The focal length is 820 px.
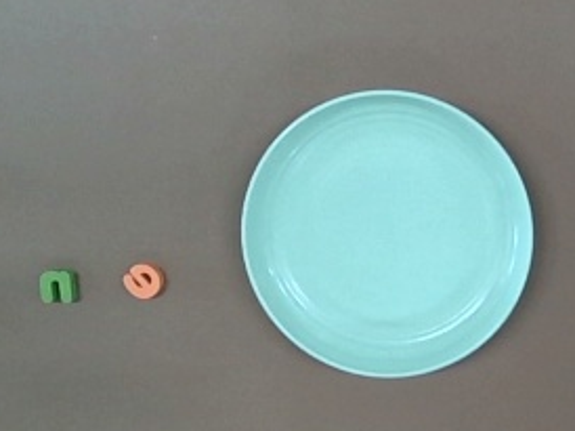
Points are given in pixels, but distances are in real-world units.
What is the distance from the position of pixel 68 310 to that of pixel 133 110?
0.158 meters

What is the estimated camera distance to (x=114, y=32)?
1.949ft

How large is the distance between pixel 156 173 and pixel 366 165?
151 millimetres

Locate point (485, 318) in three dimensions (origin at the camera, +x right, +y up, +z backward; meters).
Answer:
(0.138, -0.072, -0.553)

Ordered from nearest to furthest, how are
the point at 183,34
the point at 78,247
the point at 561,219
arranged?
1. the point at 561,219
2. the point at 183,34
3. the point at 78,247

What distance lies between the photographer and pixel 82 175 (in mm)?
616

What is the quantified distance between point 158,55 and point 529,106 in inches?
10.18

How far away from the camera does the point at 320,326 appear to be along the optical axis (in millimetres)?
587

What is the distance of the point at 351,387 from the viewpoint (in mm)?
598

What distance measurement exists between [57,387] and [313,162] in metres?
0.265

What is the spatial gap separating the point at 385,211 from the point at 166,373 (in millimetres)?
207

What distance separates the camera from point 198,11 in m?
0.579

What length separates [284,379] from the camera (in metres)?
0.609

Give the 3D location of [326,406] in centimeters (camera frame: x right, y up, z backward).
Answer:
(2.9, -14.3, -60.5)

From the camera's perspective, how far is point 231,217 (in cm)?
59.7

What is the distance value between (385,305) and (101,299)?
0.210 m

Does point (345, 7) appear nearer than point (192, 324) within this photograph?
Yes

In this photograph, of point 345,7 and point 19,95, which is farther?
point 19,95

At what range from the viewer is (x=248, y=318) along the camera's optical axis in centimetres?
60.7

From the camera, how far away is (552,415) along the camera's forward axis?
0.568m

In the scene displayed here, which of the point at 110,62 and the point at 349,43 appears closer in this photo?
the point at 349,43

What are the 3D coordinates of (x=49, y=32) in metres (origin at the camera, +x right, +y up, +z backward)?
(-0.162, 0.126, -0.604)

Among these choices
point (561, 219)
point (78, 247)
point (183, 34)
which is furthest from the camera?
point (78, 247)
